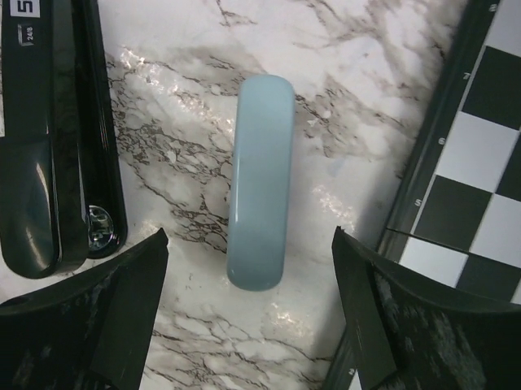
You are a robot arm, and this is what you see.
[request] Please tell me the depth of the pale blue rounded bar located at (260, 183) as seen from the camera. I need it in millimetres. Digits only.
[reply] 149
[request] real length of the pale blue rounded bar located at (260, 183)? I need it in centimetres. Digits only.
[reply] 10.2
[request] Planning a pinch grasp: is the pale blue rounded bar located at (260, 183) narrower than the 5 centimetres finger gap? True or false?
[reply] True.
